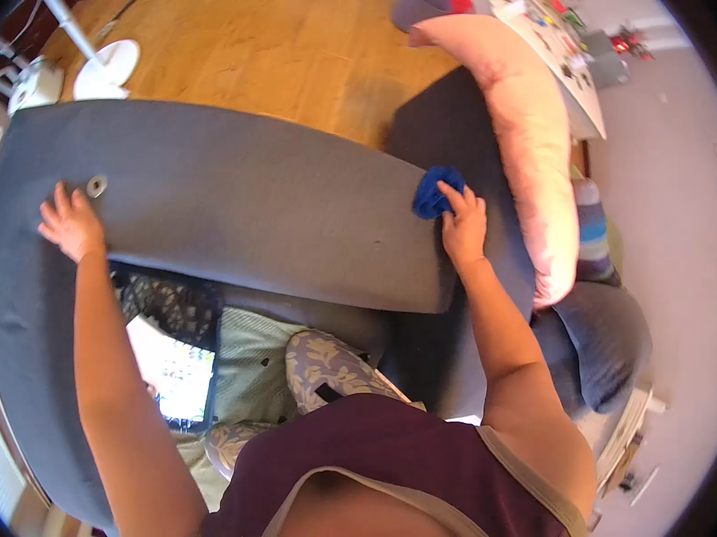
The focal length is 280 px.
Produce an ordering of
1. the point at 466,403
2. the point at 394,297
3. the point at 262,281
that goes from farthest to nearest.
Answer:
the point at 466,403, the point at 394,297, the point at 262,281

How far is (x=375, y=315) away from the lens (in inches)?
25.62

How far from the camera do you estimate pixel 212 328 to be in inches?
20.09

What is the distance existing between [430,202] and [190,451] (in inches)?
33.11

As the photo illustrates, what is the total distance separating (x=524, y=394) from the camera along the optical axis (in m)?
0.255

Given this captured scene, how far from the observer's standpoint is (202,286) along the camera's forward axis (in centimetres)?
49.3

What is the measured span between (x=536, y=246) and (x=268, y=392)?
68.9cm

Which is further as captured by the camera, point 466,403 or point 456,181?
point 466,403

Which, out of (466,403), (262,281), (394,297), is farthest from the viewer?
(466,403)

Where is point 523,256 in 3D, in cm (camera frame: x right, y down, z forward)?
(38.2, -2.9, 55.1)

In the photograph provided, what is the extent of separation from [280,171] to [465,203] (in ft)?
0.932

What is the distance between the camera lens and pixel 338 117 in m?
0.992

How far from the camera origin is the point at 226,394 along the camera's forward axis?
1.756ft

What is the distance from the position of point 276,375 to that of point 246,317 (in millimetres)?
177

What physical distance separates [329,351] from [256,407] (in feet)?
0.799

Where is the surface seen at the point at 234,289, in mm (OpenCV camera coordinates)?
(-256, 43, 525)

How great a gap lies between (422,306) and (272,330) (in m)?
0.354

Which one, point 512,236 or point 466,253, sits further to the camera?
point 512,236

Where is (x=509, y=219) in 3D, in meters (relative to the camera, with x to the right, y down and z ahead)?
(0.336, -0.108, 0.536)

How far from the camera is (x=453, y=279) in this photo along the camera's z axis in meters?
0.481

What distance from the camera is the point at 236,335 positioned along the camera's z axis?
1.811ft

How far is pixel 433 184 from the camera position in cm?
42.5

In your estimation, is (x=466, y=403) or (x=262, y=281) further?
(x=466, y=403)
